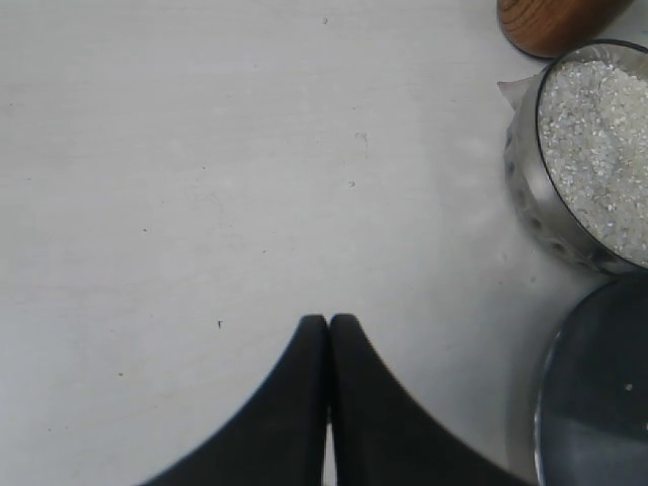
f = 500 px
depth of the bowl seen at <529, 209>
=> 11.1 inches
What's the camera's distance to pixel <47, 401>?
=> 8.9 inches
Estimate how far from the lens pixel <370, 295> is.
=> 11.1 inches
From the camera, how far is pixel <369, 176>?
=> 12.0 inches
